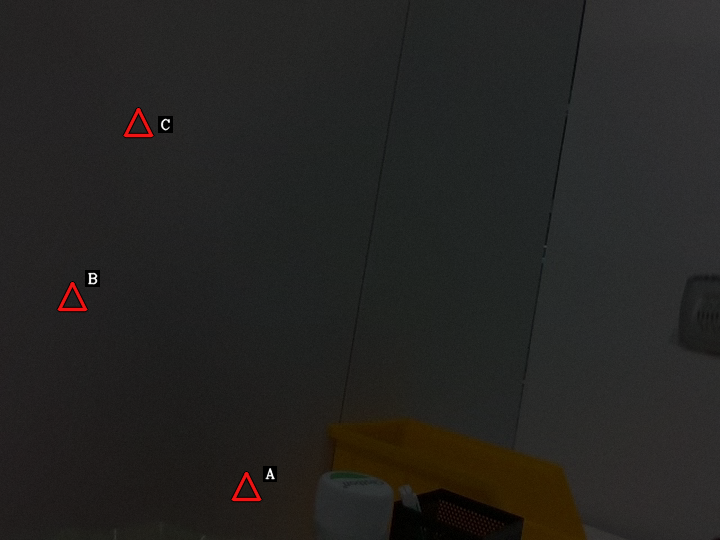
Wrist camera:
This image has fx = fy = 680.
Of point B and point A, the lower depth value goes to point B.
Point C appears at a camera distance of 487 millimetres.
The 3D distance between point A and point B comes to 246 millimetres.
